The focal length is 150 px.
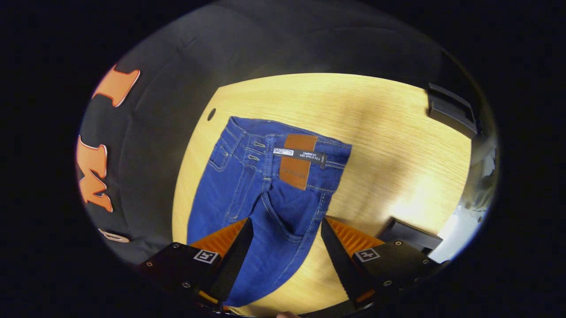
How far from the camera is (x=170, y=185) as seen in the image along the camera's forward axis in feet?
1.844

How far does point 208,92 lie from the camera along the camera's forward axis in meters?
0.471

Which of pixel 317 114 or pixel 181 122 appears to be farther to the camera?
pixel 181 122

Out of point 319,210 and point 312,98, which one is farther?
point 312,98

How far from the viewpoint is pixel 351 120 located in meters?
0.157

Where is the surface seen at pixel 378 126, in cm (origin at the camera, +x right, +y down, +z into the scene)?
(11.5, -6.1, 13.4)

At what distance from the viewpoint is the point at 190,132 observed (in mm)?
522

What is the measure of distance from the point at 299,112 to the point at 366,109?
0.346ft

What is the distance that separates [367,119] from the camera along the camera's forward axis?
0.144m

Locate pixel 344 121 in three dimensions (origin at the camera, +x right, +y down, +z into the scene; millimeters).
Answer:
(83, -76, 164)

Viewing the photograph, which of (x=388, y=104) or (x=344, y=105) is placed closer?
(x=388, y=104)

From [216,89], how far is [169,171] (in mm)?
468

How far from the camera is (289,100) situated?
23.1 centimetres

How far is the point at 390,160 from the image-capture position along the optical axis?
121 millimetres

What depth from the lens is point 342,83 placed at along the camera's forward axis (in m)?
0.173

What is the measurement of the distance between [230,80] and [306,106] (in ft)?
1.773

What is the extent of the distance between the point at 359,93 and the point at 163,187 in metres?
0.806
